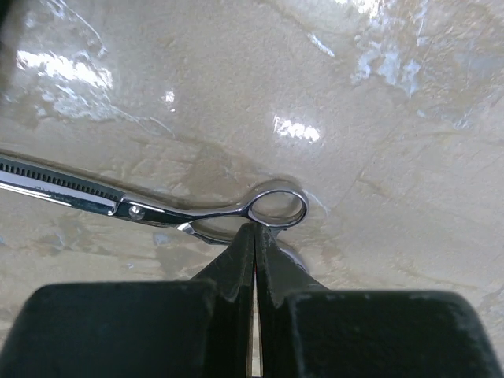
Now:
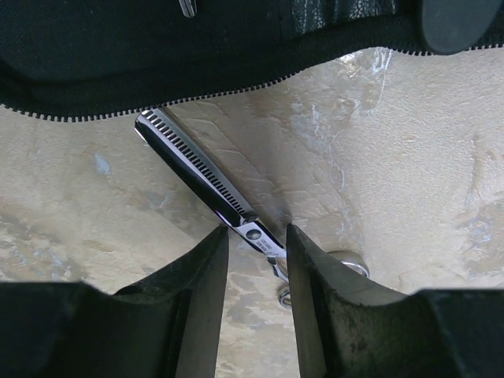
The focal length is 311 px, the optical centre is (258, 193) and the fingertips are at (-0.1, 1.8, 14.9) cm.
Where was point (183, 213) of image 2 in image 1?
[84, 240]
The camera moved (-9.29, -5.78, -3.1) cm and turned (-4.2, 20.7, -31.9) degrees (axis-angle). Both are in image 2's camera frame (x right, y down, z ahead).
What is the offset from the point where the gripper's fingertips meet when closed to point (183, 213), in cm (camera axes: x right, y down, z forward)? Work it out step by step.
In image 1: (84, 240)
Lens distortion: small
Corrected for the turn = (84, 240) rotated by (4.2, -20.7, 31.9) degrees = (-97, 58)
Shift in x = -97 - 183 = -280 px
Pixels from centre = -97 - 258 = -355 px
Depth = (focal length * move right - pixels from centre * move ahead) / shift = (311 * (-9.29) - (-355) * (-3.1)) / (-280) = (-2889.19 - 1100.5) / (-280) = -3989.69 / (-280) = 14.2 cm
Right of the camera = (x - centre x) * depth / focal length = (183 - 258) * 14.2 / 311 = -3.4 cm
Down from the camera = (y - centre y) * depth / focal length = (213 - 193) * 14.2 / 311 = 0.9 cm
Offset = (right, down, depth) - fingertips = (-3.4, 0.9, 14.2) - (-0.1, 1.8, 14.9) = (-3.3, -0.9, -0.7) cm
Is that point where the fingertips would close? maybe
